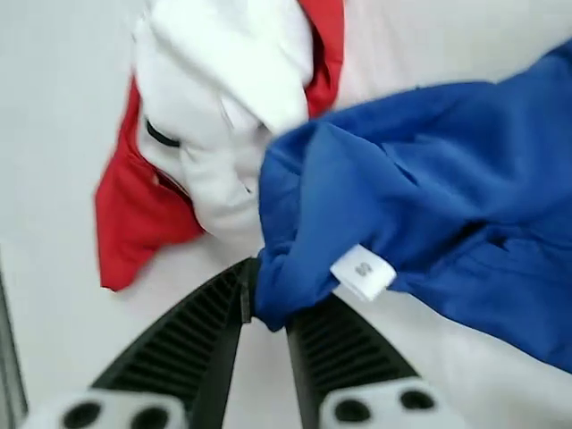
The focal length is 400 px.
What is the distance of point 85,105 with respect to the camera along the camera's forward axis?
0.335 meters

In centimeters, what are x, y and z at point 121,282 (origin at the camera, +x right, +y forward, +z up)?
(-12.4, 30.7, -5.2)

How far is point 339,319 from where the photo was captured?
10.6 centimetres

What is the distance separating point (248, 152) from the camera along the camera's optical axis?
22.7cm

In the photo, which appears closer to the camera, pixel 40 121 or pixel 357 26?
pixel 357 26

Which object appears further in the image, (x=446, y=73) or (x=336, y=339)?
(x=446, y=73)

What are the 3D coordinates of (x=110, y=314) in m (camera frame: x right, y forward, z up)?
(-0.147, 0.340, -0.083)

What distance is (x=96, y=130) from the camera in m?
0.331

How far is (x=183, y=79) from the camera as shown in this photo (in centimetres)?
21.8

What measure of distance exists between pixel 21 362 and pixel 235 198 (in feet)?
1.070

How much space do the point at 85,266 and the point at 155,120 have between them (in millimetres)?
187

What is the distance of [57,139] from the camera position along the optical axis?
1.150 feet

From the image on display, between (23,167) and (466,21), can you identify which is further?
(23,167)

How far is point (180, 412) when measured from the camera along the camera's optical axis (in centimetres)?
7.1

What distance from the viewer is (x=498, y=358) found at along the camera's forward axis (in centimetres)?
21.8

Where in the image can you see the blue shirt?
(429, 179)

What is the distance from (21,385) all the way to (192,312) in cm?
40.3

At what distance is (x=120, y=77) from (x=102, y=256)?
14.0cm
